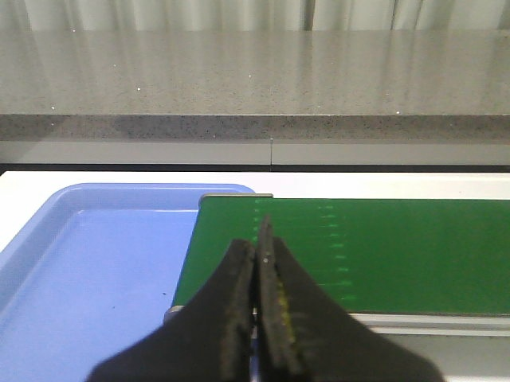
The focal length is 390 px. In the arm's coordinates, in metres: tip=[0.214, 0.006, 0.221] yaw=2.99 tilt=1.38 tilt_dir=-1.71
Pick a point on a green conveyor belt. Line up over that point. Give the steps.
Green conveyor belt: pixel (385, 255)
Where the gripper would land: below the picture
Gap right in the picture ≈ 0.114 m
Gap up in the picture ≈ 0.173 m
Picture right, in the arm's axes = (cos(yaw), sin(yaw)) = (cos(2.99), sin(2.99)) = (-0.989, 0.151)
Picture up, in the arm's axes = (-sin(yaw), cos(yaw)) = (-0.151, -0.989)
Move = gap right × picture right + gap up × picture up = 0.114 × (-0.989, 0.151) + 0.173 × (-0.151, -0.989) = (-0.139, -0.154) m
Target = tip + move = (0.214, 0.006) + (-0.139, -0.154) = (0.075, -0.148) m
Distance to move = √((-0.139)² + (-0.154)²) = 0.207 m
Lined up to begin with (within 0.02 m)? 0.207 ≥ 0.02, so no
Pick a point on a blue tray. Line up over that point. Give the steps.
Blue tray: pixel (91, 268)
Where the gripper would land: below the picture
Gap right in the picture ≈ -0.170 m
Gap up in the picture ≈ 0.225 m
Picture right, in the arm's axes = (cos(yaw), sin(yaw)) = (cos(2.99), sin(2.99)) = (-0.989, 0.151)
Picture up, in the arm's axes = (-sin(yaw), cos(yaw)) = (-0.151, -0.989)
Move = gap right × picture right + gap up × picture up = -0.170 × (-0.989, 0.151) + 0.225 × (-0.151, -0.989) = (0.134, -0.248) m
Target = tip + move = (0.214, 0.006) + (0.134, -0.248) = (0.348, -0.242) m
Distance to move = √(0.134² + (-0.248)²) = 0.282 m
Lined up to begin with (within 0.02 m)? 0.282 ≥ 0.02, so no
